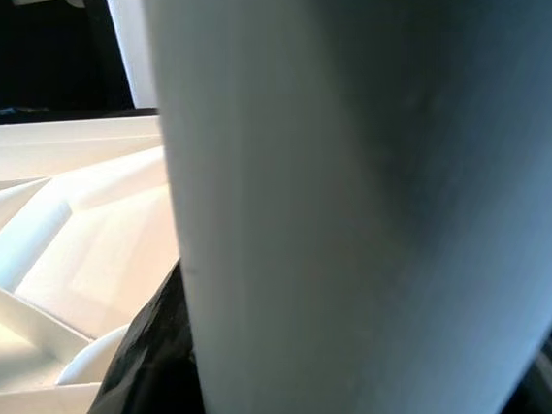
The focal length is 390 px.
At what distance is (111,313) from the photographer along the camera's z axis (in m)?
0.177

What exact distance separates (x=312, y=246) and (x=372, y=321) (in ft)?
0.046

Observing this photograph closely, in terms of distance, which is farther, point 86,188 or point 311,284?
point 86,188

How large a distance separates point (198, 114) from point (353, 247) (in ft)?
0.084

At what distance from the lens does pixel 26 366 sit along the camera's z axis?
0.165 metres

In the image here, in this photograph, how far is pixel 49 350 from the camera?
170mm

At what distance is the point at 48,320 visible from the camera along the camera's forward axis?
172mm

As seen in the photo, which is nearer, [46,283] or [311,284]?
[311,284]

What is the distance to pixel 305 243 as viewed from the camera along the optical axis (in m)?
0.050

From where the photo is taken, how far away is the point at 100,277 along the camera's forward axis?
0.660 feet

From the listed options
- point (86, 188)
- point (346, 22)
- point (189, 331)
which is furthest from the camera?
point (86, 188)

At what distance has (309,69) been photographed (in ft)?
0.136

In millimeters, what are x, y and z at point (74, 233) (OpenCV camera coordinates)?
(-123, 16, 240)

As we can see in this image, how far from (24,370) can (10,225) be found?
0.102m

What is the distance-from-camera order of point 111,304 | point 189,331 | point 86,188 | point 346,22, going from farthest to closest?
point 86,188 > point 111,304 > point 189,331 > point 346,22

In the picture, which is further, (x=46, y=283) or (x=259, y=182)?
(x=46, y=283)

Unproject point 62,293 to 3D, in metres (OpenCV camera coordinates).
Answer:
(-0.104, 0.042, 0.193)

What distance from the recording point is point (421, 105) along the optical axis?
1.65 inches

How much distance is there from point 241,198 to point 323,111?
0.015 metres

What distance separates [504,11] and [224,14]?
29 mm

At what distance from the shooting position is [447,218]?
0.048m

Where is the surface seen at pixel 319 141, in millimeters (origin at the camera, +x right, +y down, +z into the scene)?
(5, -7, 44)
